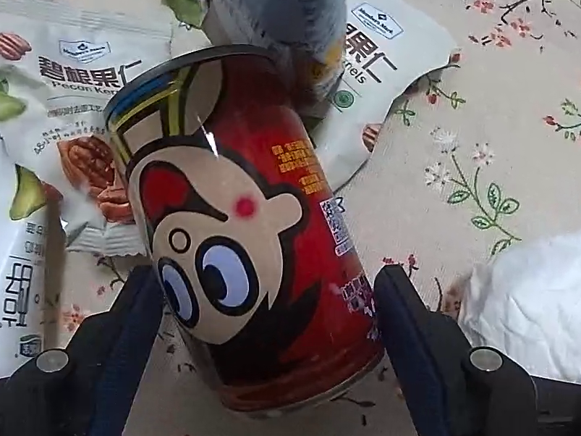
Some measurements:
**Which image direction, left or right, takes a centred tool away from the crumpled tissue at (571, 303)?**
left

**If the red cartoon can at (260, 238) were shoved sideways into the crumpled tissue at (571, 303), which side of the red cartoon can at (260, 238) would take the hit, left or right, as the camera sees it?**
right

